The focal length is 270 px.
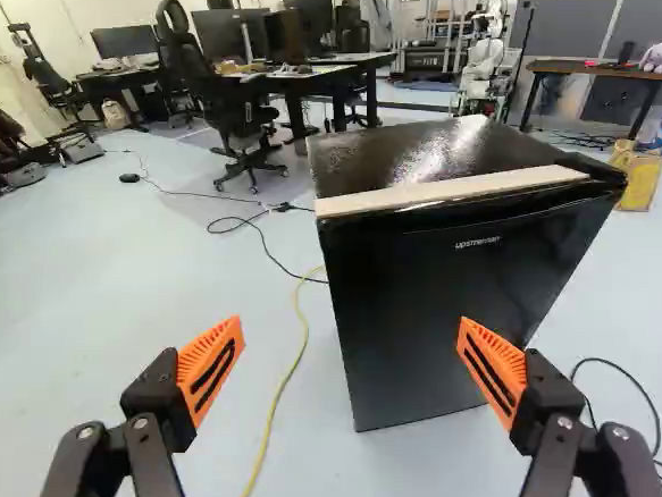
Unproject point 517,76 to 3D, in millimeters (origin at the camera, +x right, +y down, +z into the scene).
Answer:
(1831, -1691, 2619)

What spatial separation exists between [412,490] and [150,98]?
234.71 inches

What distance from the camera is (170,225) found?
208.4 centimetres

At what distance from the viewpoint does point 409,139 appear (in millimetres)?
606

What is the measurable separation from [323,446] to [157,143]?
14.507 feet

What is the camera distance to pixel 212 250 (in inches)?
69.42

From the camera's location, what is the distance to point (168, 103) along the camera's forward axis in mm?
4690

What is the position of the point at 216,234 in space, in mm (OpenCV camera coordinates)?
(-776, -90, 1915)

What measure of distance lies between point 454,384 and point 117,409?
3.909 ft

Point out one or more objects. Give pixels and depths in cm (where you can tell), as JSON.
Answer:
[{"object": "pale strip", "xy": [453, 192], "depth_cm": 40.5}, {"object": "yellow cable", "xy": [274, 409]}]

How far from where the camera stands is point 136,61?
438.2 cm

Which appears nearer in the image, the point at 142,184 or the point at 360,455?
the point at 360,455

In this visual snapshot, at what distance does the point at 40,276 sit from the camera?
176.2 cm

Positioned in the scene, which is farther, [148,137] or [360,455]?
[148,137]

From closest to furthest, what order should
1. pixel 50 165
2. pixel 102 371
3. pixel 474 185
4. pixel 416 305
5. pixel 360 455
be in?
pixel 474 185
pixel 416 305
pixel 360 455
pixel 102 371
pixel 50 165

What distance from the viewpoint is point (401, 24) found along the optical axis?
18.145 feet

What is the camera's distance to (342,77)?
185.6 cm

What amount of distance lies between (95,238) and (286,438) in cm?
207.1
